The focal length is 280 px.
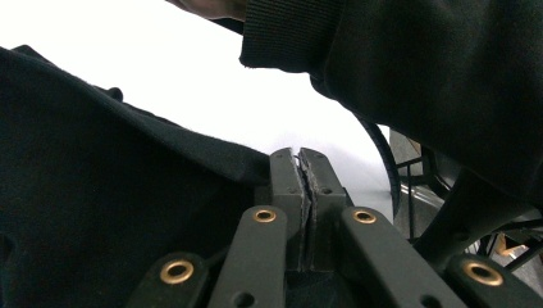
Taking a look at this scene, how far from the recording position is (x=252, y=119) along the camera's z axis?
1.024 feet

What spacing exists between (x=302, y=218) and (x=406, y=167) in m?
1.34

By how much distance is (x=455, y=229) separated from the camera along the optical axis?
1.325 feet

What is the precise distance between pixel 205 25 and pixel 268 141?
24.4 centimetres

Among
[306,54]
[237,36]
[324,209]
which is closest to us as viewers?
[324,209]

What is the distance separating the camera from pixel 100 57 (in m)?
0.30

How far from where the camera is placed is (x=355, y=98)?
0.17 metres

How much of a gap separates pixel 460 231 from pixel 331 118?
0.26 m

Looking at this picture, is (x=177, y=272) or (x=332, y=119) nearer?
(x=177, y=272)

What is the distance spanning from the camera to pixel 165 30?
1.244 feet

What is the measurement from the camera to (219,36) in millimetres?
414

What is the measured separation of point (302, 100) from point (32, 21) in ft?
1.06

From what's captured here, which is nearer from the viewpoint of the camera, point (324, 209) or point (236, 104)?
point (324, 209)

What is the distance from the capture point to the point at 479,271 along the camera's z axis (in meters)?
0.06

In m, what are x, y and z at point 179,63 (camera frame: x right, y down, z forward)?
(-0.112, -0.111, 0.340)

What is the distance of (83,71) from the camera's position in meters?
0.28

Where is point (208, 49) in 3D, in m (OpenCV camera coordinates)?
(-0.087, -0.144, 0.381)

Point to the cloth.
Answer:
(96, 193)
